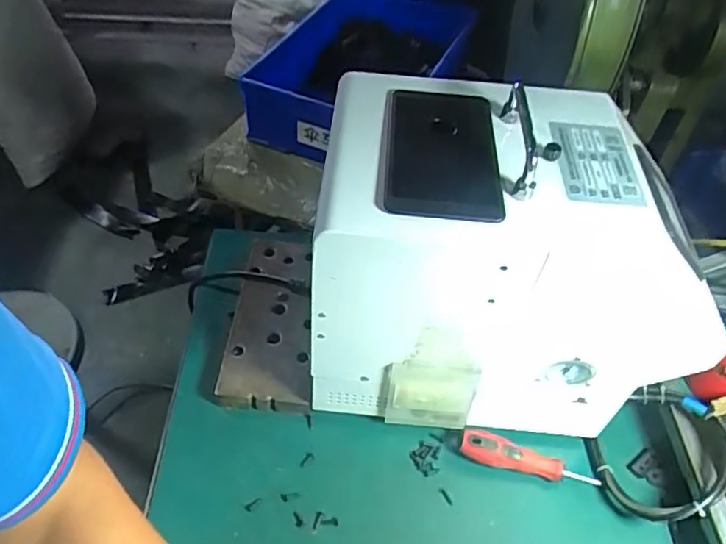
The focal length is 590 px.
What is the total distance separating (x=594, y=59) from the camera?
0.800 m

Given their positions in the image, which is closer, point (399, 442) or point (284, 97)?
point (399, 442)

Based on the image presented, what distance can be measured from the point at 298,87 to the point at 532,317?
32.11 inches

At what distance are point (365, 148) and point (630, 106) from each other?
0.475 m

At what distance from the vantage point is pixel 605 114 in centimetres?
53.0

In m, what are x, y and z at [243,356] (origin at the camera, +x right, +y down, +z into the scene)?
(-0.135, 0.096, 0.662)

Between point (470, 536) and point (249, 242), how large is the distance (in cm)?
45.2

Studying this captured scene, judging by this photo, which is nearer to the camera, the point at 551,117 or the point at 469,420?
the point at 551,117

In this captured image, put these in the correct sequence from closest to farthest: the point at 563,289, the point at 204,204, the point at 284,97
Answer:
the point at 563,289 → the point at 284,97 → the point at 204,204

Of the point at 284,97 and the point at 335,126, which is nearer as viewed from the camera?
the point at 335,126

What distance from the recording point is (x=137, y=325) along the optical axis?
68.66 inches

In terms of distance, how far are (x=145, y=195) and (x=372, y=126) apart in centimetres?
183.7

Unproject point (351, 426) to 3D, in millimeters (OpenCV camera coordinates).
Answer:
(-13, 167, 642)

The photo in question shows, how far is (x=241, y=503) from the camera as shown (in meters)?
0.569

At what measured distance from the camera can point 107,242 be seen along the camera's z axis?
2.062 meters

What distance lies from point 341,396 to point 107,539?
30.0 centimetres

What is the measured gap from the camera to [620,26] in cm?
76.1

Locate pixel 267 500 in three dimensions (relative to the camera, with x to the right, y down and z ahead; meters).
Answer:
(-0.094, 0.224, 0.574)

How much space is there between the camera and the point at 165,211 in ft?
6.870

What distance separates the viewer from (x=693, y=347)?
507mm

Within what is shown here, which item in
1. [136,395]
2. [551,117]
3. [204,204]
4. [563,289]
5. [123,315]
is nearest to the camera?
[563,289]

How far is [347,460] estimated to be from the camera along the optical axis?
61.3 centimetres

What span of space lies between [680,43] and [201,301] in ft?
2.914
